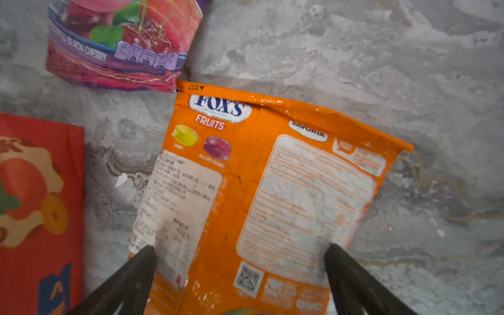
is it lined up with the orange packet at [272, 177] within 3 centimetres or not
no
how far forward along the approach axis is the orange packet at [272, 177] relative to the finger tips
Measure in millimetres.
14 millimetres
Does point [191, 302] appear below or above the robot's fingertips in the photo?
below
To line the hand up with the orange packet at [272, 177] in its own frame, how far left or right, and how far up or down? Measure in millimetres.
right: 18 millimetres / up: 37 millimetres
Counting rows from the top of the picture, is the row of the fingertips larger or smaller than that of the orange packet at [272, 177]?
larger
